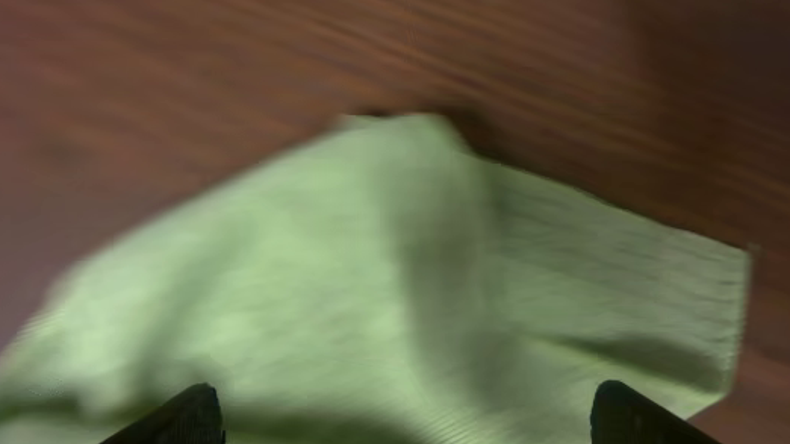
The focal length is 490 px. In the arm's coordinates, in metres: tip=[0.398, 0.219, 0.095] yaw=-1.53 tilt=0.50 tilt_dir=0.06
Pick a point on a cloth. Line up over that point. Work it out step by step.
Cloth: pixel (406, 296)
Going straight down, the gripper lands at: (403, 346)
Error right in the picture ≈ 0.002 m
Error up in the picture ≈ 0.020 m
Picture right, in the arm's axes = (cos(yaw), sin(yaw)) = (cos(-1.53), sin(-1.53)) = (0.041, -0.999)
Picture up, in the arm's axes = (-sin(yaw), cos(yaw)) = (0.999, 0.041)
Move = error right · picture right + error up · picture up = 0.002 · (0.041, -0.999) + 0.020 · (0.999, 0.041) = (0.020, -0.001) m
Target = tip + move = (0.398, 0.219) + (0.020, -0.001) = (0.418, 0.218) m
Distance to move = √(0.020² + (-0.001)²) = 0.02002 m
Already lined up (within 0.02 m)? 0.02002 ≥ 0.02, so no
